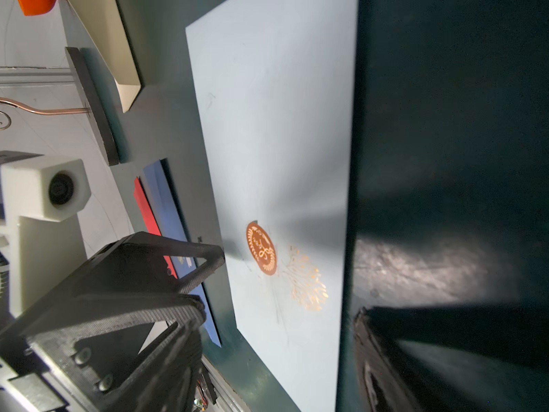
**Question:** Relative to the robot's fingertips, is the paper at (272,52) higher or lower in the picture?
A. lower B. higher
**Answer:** B

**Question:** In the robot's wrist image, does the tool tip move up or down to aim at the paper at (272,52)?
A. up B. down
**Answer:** A

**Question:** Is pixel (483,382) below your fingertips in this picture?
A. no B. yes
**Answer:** B

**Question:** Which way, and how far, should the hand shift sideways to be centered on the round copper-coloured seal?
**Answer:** Left: 0.4 inches.

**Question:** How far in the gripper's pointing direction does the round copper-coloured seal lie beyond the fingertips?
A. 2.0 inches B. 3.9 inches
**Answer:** A

